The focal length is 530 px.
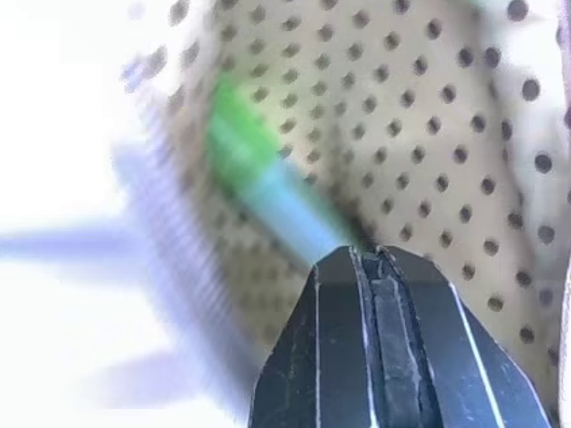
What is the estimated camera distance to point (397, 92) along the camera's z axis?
10.6cm

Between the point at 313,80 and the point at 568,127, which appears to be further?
the point at 313,80

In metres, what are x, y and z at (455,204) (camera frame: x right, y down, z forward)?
(0.033, -0.002, 0.100)

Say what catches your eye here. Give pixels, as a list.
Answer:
- green marker (272,181)

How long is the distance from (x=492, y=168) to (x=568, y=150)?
0.050 feet

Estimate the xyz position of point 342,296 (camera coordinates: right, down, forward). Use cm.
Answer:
(0.7, 1.0, 6.7)

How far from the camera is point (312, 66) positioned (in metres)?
0.113

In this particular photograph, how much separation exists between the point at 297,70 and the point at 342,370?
2.86 inches

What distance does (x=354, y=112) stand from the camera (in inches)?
4.50

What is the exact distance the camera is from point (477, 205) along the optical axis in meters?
0.096

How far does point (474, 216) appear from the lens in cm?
9.7

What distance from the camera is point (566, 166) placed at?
0.078 m

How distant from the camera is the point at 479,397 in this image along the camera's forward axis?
0.059m

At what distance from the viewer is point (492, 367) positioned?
0.063 meters

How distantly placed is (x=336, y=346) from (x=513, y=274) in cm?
4.4

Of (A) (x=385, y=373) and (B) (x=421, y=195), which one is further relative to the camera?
(B) (x=421, y=195)
